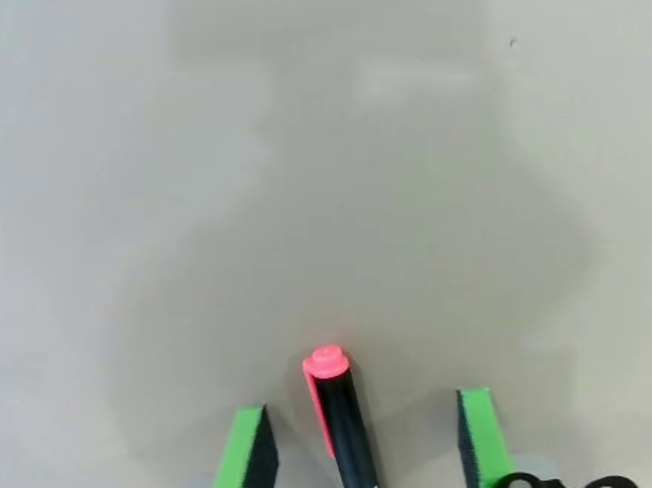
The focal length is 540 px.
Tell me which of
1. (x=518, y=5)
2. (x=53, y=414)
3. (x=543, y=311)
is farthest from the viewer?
(x=53, y=414)

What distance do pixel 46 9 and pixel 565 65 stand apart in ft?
0.47

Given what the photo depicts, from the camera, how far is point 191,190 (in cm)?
14.2

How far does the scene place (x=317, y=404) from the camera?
14.8cm

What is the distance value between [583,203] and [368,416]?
0.09 m

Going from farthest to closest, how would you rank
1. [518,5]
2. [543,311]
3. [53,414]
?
[53,414] → [543,311] → [518,5]

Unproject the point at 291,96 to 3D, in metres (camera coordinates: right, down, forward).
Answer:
(-0.009, -0.037, 0.133)

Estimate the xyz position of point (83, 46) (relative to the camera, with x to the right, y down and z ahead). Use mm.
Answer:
(-68, -56, 134)

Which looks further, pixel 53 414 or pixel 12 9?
pixel 53 414

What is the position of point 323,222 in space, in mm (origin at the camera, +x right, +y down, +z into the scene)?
(-1, -6, 141)

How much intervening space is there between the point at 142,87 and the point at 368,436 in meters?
0.12

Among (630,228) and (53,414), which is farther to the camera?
(53,414)

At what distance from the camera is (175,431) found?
0.537ft

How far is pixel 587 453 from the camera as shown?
0.15m

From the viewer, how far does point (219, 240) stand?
0.14 metres

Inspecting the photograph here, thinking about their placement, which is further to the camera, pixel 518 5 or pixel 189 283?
pixel 189 283

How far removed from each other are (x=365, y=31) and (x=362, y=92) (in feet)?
0.05

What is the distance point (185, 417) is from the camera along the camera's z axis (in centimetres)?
16.2

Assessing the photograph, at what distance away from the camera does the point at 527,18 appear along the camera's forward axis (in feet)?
0.40

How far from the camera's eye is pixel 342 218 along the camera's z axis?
0.14m

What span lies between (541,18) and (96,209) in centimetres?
13.2

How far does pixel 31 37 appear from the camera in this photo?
0.439 feet

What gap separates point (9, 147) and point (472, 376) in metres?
0.16
